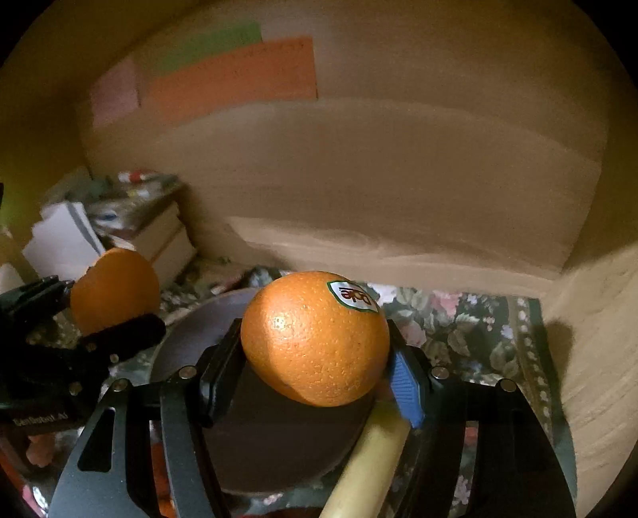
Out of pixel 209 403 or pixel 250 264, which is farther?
pixel 250 264

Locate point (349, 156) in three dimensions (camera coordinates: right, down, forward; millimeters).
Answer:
(34, -98, 207)

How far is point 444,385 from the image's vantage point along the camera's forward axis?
0.204 feet

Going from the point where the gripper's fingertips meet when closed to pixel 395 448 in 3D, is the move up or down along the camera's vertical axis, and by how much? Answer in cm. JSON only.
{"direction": "down", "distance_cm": 8.6}

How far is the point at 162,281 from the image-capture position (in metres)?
0.28

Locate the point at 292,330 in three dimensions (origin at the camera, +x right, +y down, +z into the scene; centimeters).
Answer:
(-0.6, 2.2, 7.9)

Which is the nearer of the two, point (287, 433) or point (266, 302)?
point (266, 302)

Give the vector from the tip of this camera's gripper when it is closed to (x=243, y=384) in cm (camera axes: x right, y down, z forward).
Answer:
(-5.9, 6.6, 5.8)

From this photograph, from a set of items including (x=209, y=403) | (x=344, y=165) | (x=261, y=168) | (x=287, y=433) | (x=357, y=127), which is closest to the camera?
(x=209, y=403)

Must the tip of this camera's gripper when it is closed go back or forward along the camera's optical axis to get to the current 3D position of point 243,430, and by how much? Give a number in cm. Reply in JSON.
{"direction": "forward", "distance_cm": 2.7}

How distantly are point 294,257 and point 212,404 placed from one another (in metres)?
0.24

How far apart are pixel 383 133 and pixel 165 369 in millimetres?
288

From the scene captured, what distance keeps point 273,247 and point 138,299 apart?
0.658ft

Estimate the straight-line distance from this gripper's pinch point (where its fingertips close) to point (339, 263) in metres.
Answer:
0.17

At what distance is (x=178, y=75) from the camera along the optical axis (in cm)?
17.9

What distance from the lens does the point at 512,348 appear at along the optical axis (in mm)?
194

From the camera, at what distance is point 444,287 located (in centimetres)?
25.5

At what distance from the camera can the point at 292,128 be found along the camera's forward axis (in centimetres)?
20.3

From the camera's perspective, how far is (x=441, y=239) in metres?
0.23

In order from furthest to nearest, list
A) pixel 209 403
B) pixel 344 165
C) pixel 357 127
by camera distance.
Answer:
pixel 344 165 → pixel 357 127 → pixel 209 403

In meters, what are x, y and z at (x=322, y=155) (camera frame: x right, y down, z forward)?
(0.010, -0.101, 0.214)

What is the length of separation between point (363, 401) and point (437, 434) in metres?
0.13

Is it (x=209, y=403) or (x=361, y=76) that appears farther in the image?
(x=361, y=76)

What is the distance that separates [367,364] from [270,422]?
0.13 m

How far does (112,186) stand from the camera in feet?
1.02

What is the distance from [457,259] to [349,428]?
0.663 ft

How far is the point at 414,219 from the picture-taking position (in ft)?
0.74
